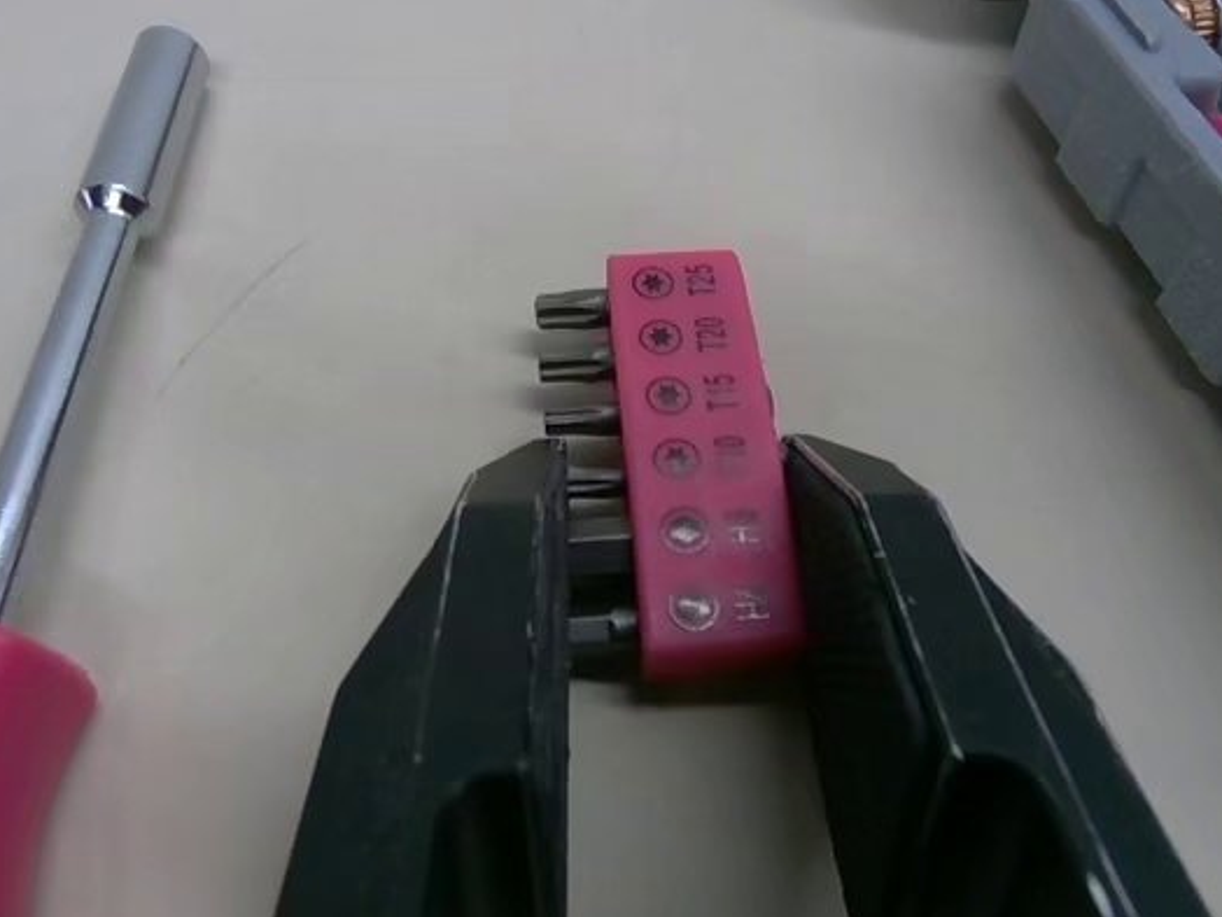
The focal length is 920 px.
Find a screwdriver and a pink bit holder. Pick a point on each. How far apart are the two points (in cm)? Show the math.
Screwdriver: pixel (59, 341), depth ≈ 9.6 cm
Pink bit holder: pixel (703, 472), depth ≈ 9.1 cm
Gap in the image plane ≈ 7.0 cm
Depth gap = 9.6 - 9.1 = 0.5 cm
Straight-line distance = √(gap in the image plane² + depth gap²) = √(7.0² + 0.5²) = 7.0 cm
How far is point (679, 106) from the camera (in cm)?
13.1
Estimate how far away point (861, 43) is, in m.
0.141
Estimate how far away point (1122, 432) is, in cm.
10.9
